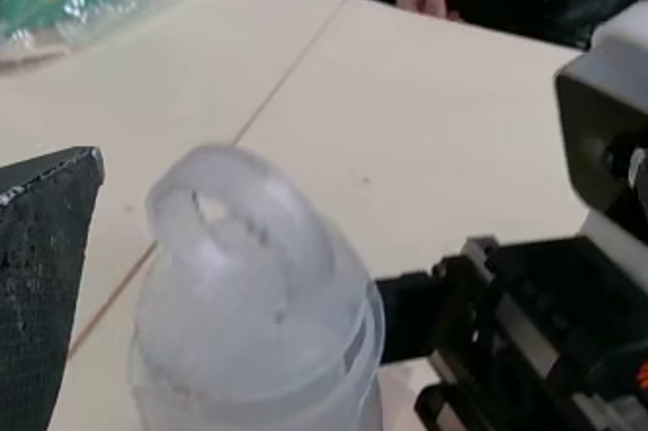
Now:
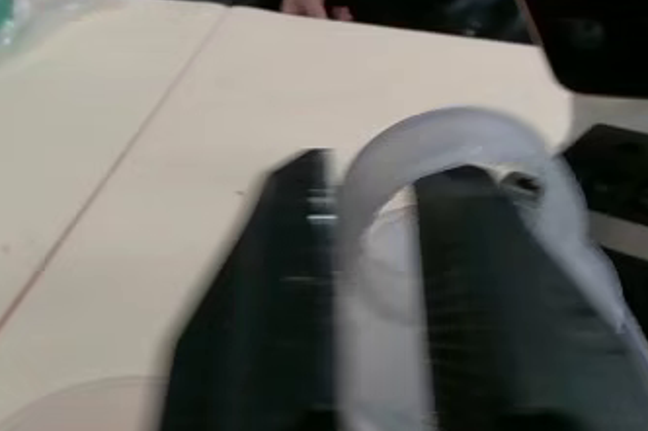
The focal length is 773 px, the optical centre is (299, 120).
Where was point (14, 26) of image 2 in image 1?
out of view
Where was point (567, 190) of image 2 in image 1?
on the gripper
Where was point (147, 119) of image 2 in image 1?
[266, 99]
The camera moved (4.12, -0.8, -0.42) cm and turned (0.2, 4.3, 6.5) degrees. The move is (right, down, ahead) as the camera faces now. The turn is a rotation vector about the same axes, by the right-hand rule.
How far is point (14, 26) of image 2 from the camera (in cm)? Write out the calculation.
In image 1: out of view, so can't triangulate
Depth ≈ 61.6 cm
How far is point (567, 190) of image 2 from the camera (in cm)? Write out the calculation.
In image 1: it moves with the camera, so can't triangulate
Depth ≈ 10.2 cm
